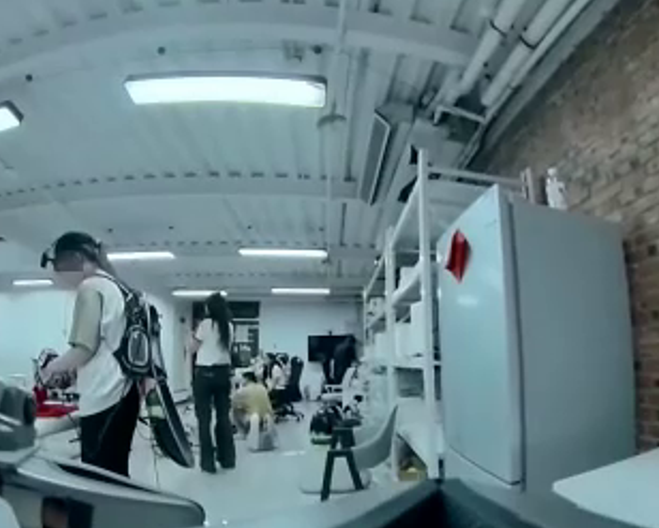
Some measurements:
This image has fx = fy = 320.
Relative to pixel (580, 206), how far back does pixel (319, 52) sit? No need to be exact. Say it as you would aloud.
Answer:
Three feet.
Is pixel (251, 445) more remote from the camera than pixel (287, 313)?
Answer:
No.
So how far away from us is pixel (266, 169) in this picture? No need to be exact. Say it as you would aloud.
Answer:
Eleven feet.
